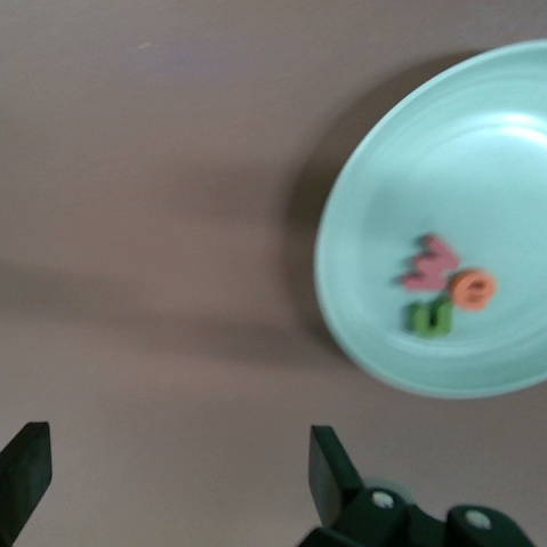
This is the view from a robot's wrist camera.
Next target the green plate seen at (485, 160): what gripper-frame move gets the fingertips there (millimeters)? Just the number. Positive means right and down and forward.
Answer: +161, -113, +88
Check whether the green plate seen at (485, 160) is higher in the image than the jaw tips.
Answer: yes
